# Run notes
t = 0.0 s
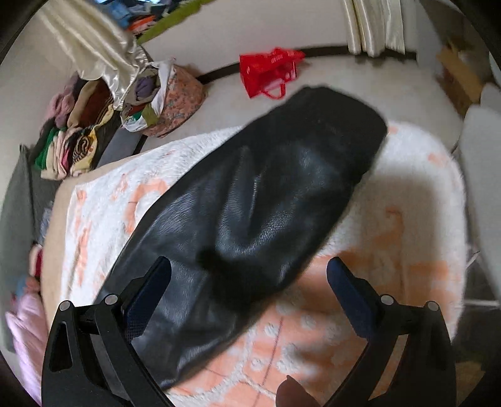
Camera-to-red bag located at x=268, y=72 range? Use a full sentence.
The camera is 85.2 centimeters from the red bag located at x=268, y=72.
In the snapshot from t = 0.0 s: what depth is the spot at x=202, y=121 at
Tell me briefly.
About 107.8 centimeters from the camera.
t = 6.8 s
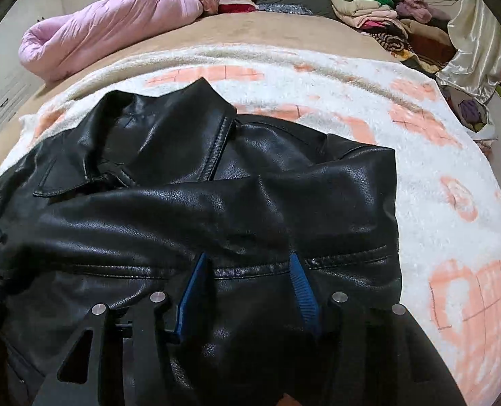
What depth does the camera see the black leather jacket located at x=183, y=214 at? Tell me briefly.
10.4 centimeters or so.
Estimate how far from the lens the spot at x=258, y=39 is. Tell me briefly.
It's 41.1 centimeters away.
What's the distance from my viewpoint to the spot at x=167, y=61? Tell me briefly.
About 28.2 centimeters from the camera.
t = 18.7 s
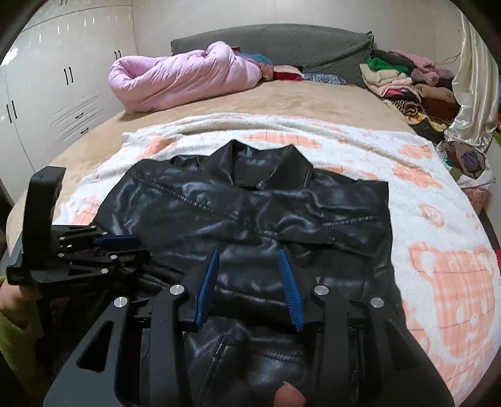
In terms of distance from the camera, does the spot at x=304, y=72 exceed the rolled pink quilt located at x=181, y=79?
Yes
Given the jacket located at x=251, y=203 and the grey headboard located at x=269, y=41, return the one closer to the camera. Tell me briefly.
Going with the jacket.
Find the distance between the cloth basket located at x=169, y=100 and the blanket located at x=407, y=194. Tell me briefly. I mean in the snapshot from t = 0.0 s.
123.7 centimeters or so.
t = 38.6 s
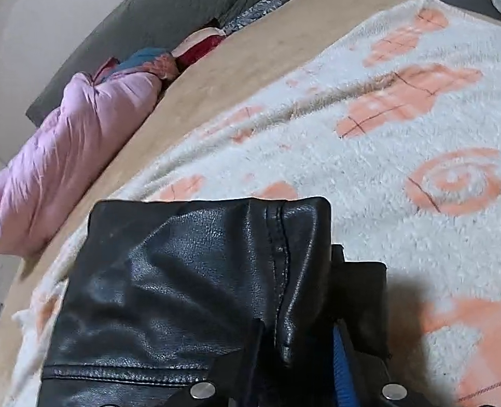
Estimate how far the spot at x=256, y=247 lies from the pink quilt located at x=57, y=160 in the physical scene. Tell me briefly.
Roughly 101.8 centimeters in a straight line.
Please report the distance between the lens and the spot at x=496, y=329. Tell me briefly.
Roughly 10.1 centimeters.
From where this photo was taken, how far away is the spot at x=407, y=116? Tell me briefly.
That's 23.8 centimeters.
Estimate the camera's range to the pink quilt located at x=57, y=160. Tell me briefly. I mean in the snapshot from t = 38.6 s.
Maybe 90.2 centimeters.
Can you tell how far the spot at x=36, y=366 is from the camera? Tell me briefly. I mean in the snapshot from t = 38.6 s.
Approximately 40.0 centimeters.
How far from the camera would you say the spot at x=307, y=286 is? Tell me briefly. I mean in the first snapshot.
Depth: 10.7 centimeters.
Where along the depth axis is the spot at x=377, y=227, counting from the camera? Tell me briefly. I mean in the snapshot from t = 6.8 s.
It's roughly 9.9 centimeters from the lens.
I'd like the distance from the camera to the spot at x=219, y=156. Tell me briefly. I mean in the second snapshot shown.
14.1 centimeters or so.
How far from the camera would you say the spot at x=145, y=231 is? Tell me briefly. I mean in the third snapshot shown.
About 21.4 centimeters.
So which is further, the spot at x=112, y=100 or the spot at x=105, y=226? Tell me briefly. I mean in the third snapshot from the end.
I'd go with the spot at x=112, y=100.
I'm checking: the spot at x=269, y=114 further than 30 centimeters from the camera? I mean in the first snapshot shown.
No
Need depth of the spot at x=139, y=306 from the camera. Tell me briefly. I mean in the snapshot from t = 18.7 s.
Around 6.6 centimeters.
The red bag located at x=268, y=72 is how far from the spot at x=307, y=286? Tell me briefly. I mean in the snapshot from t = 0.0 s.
Best guess: 107.1 centimeters.
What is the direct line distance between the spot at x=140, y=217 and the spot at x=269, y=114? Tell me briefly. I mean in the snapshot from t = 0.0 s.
My estimate is 17.1 centimeters.
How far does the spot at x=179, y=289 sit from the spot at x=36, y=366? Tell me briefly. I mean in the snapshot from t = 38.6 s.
Estimated: 48.6 centimeters.
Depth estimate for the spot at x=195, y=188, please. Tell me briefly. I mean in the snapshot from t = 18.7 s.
About 26.6 centimeters from the camera.
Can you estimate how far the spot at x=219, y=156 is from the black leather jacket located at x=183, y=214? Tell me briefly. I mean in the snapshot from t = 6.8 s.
Estimated: 5.4 centimeters.
